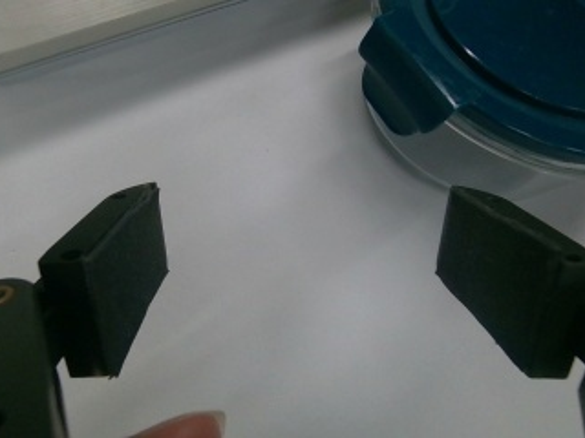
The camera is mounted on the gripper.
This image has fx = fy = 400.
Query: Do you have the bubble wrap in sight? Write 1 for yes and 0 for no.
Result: 0
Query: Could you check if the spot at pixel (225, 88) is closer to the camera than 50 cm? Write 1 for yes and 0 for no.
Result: 1
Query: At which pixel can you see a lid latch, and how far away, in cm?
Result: (401, 90), 15.0 cm
